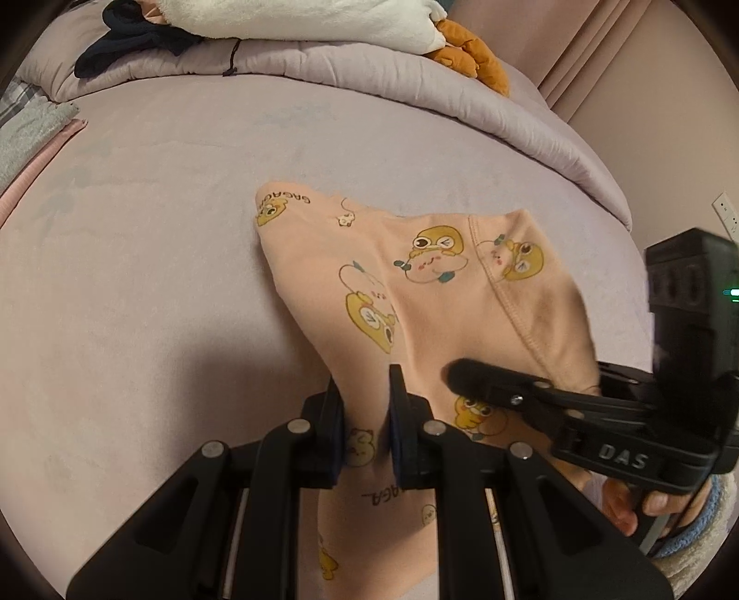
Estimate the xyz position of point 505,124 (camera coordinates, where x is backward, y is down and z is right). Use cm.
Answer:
(-39.1, -31.8, 23.9)

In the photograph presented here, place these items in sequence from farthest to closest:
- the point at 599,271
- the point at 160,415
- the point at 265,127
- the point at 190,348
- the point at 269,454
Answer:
the point at 599,271, the point at 265,127, the point at 190,348, the point at 160,415, the point at 269,454

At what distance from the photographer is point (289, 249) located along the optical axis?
137mm

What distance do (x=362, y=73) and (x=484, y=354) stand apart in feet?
1.397

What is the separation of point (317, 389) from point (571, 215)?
50.8 cm

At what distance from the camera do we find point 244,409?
0.441 ft

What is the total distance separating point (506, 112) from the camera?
1.245 feet

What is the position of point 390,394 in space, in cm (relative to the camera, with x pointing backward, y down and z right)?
(-10.0, 3.3, 0.7)

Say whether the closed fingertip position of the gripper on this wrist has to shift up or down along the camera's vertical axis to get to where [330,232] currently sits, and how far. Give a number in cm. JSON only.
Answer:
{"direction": "up", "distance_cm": 7.6}

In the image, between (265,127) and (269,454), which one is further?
(265,127)

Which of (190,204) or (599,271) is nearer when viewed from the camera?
(190,204)

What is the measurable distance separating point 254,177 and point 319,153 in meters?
0.074

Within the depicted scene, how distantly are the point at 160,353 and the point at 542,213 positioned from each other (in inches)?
18.33

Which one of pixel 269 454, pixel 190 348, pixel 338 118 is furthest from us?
pixel 338 118

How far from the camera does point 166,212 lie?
167 millimetres

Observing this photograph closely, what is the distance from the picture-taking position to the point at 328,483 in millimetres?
66

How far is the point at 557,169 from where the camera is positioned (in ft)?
1.572

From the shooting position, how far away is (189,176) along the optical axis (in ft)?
0.614

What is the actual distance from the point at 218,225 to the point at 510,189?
0.365 m

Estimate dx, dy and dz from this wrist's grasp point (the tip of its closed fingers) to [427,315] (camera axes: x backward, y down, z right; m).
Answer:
(-0.028, -0.028, 0.032)

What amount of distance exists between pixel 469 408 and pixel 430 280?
7.8 cm

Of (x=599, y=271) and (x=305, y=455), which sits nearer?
(x=305, y=455)

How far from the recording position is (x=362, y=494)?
0.279 feet

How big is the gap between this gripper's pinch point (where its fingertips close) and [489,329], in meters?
0.074

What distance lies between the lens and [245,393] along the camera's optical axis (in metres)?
0.138

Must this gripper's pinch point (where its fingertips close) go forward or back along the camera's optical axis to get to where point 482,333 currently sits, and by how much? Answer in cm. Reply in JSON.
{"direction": "forward", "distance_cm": 2.2}

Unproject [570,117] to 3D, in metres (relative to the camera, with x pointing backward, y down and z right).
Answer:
(-0.966, -0.976, 1.046)
